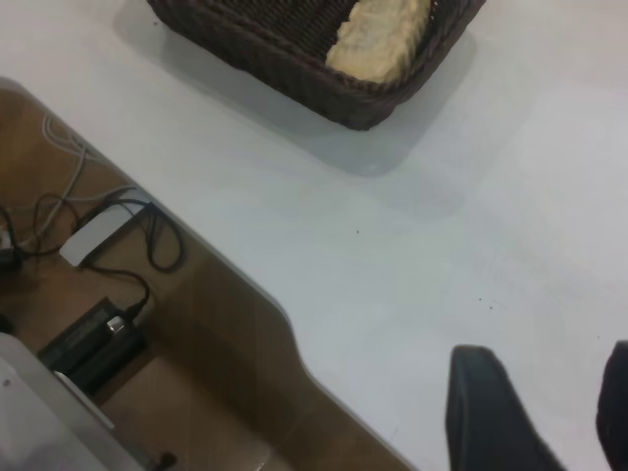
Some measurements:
### Going by depth from the camera, is point <216, 453> the nearer one relative to point <498, 348>?
no

### What is the depth value of point <40, 254>?
147.8 cm

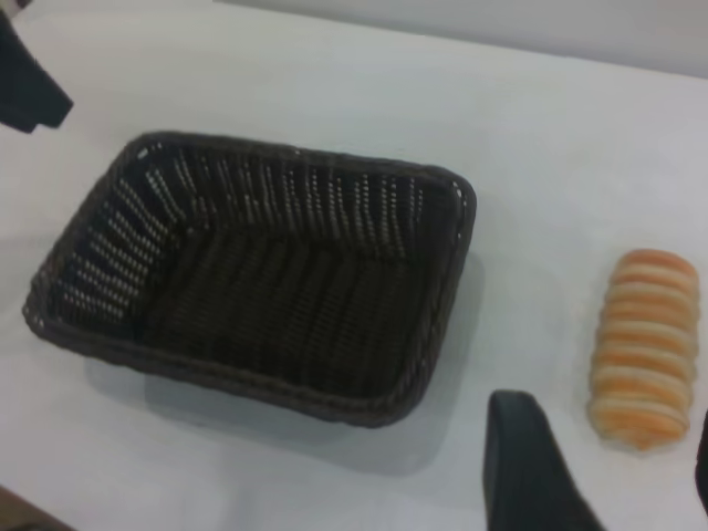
### Going by depth from the camera, is point <637, 165> the nearer one relative to point <700, 414>?
no

### What is the depth value of point <419, 337>?
42.6 cm

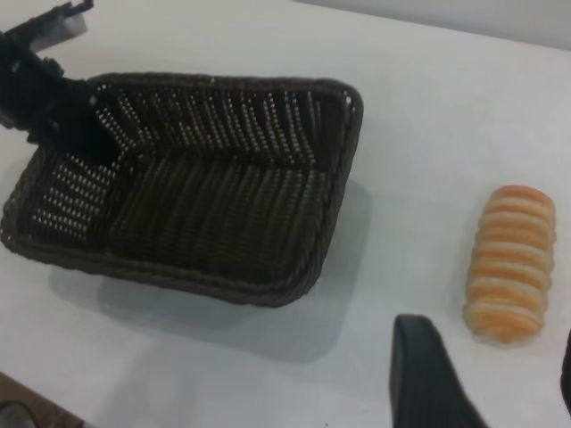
### Going by depth from the camera, is point <221, 297> the nearer one relative to point <82, 348>?
yes

### What is the depth value of point <176, 180>?
58.3 cm

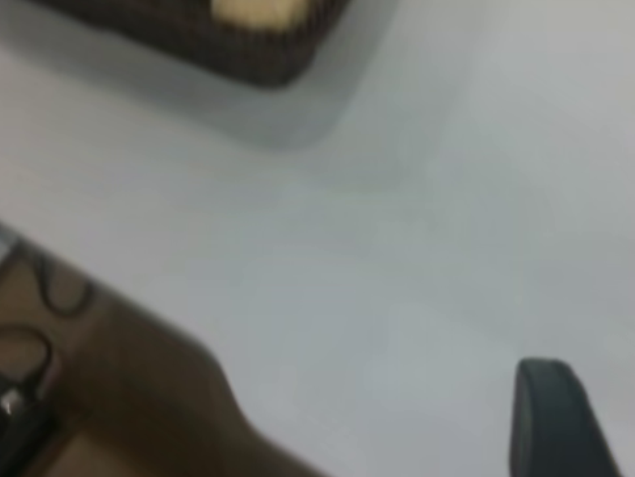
### Going by depth from the camera, is point <327, 93> the nearer one relative to point <389, 436>?
no

### What is the depth value of point <249, 375>?
44.5 cm

